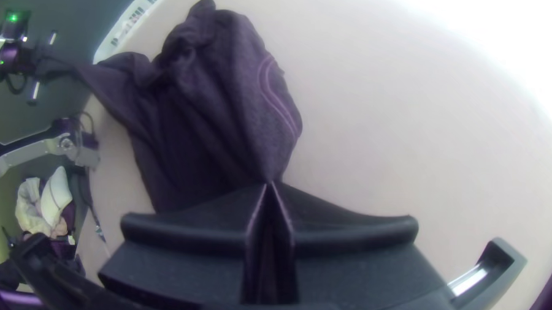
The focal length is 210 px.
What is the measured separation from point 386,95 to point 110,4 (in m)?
1.16

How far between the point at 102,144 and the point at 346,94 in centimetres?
53.5

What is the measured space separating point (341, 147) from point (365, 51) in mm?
127

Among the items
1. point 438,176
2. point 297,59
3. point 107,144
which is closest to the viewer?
point 438,176

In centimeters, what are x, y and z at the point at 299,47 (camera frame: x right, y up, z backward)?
(3.2, 14.3, -25.4)

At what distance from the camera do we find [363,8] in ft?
0.76

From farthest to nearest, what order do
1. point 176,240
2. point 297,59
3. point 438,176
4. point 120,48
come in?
point 120,48, point 297,59, point 438,176, point 176,240

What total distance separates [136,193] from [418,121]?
42.9cm

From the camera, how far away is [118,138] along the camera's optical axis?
359 millimetres

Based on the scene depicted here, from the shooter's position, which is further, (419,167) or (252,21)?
(252,21)

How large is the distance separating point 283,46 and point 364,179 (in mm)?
201

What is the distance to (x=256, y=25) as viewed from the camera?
286 mm

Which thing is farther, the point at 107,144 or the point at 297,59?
the point at 107,144

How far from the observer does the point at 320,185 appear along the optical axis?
216mm

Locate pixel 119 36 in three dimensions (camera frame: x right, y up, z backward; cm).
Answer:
(-69.6, 50.1, -62.7)

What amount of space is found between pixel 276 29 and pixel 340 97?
0.482 feet

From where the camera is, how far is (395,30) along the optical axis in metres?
0.21

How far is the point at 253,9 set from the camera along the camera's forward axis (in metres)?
0.30

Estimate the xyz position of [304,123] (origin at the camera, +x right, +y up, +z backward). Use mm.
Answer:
(32, 35, -234)

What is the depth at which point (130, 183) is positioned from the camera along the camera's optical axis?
31.8 centimetres

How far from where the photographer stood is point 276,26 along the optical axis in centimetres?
27.3

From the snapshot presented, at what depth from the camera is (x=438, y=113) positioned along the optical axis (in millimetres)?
182

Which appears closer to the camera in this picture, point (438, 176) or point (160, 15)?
point (438, 176)
